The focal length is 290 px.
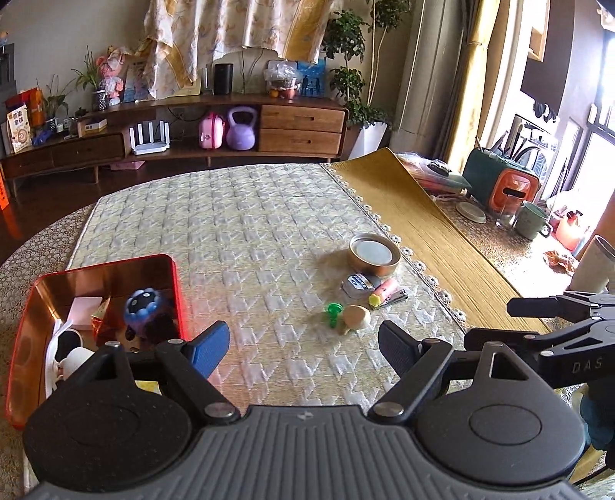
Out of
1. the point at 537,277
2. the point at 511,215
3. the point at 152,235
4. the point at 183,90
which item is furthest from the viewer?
the point at 183,90

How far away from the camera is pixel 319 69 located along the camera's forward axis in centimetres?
160.4

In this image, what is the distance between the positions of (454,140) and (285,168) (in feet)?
4.36

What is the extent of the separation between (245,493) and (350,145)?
1.84 m

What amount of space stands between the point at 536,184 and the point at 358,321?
0.68 meters

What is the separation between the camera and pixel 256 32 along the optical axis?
1307 millimetres

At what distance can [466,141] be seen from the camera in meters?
1.45

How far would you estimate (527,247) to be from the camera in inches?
21.07

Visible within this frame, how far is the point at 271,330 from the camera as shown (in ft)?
0.98

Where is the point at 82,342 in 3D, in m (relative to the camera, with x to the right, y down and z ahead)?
(-0.236, 0.091, 0.229)

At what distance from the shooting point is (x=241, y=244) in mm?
410

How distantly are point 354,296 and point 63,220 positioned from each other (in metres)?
0.54

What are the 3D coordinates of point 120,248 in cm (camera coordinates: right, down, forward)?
(-27.3, -1.2, 36.7)

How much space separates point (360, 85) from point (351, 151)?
1.486ft

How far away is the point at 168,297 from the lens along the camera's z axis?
25.4 centimetres

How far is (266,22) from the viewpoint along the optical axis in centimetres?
126.3

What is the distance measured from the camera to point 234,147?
5.204 feet

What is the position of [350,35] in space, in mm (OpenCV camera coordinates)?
(268, -1274, 1292)

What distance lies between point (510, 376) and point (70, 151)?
2.06m

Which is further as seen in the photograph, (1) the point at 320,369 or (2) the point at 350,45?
(2) the point at 350,45

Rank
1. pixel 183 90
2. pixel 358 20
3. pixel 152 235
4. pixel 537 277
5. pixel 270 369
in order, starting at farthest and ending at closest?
pixel 183 90 > pixel 358 20 > pixel 537 277 > pixel 152 235 > pixel 270 369

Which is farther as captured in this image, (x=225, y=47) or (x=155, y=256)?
(x=225, y=47)

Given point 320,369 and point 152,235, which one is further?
point 152,235
